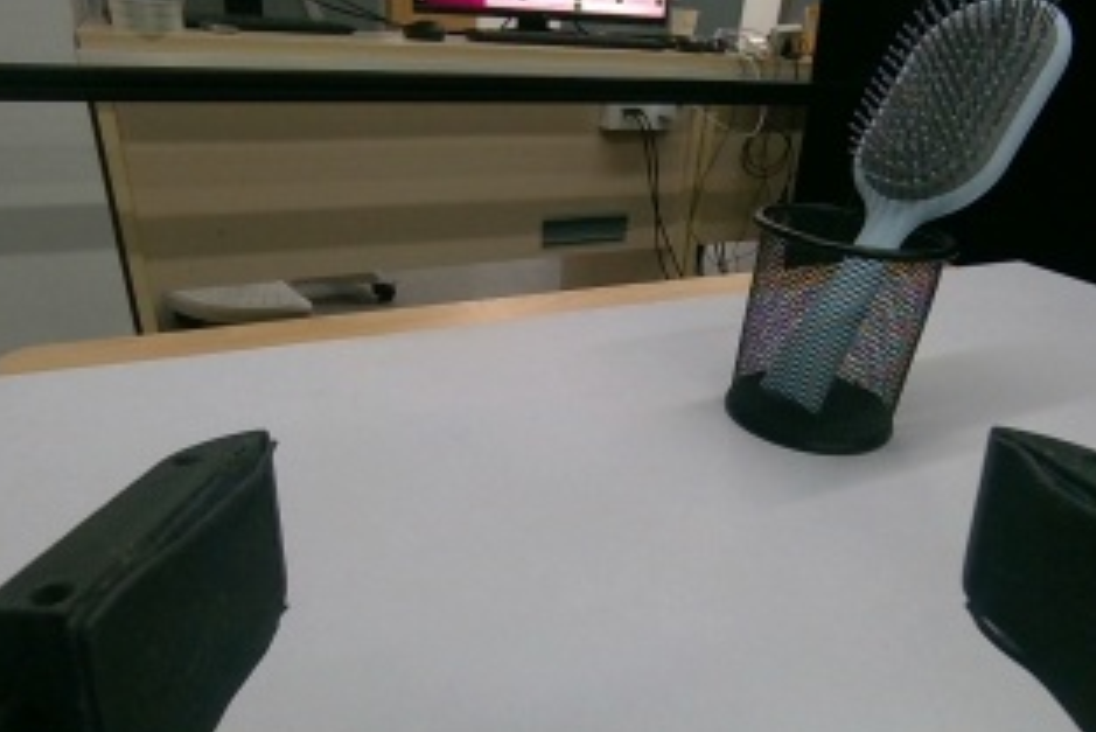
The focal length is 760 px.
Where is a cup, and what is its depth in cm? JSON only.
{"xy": [835, 355], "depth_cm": 33.9}
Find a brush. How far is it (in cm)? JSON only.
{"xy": [964, 82], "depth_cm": 33.8}
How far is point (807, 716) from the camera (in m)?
0.218
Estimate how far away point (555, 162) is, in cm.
155.2
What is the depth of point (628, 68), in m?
1.422
